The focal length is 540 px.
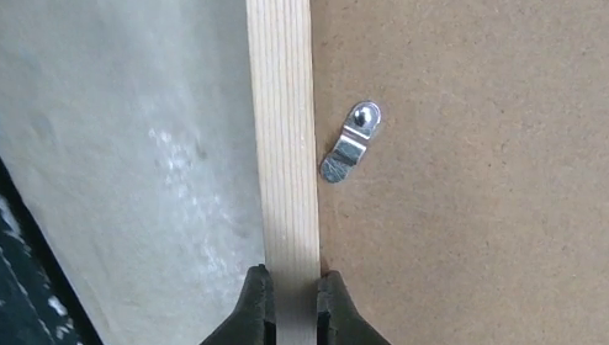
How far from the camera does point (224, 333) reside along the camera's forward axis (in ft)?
0.311

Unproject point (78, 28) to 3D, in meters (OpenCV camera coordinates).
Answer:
(-0.067, -0.042, 0.161)

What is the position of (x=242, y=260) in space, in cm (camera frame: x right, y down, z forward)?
(-2.1, 3.0, 18.1)

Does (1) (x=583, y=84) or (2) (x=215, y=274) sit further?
(2) (x=215, y=274)

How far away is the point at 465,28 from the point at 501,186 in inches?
1.91

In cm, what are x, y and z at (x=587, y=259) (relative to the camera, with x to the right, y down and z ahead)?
(9.2, 2.8, 17.1)

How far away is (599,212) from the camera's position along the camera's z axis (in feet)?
0.547

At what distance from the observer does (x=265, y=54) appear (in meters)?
0.133

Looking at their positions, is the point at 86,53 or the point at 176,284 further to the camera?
the point at 176,284

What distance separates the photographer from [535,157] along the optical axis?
16.3 centimetres

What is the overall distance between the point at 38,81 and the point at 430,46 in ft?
0.386

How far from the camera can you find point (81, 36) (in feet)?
0.532

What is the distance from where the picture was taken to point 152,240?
0.180m

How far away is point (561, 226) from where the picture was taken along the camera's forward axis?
0.551ft

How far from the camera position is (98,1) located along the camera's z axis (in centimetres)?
15.9

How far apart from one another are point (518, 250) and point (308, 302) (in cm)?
8.9

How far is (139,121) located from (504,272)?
0.126 metres

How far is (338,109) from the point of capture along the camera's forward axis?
0.160 m

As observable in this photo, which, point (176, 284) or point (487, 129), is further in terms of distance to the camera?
point (176, 284)

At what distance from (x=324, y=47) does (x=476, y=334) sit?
107 mm

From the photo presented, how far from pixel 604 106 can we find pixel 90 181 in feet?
0.526
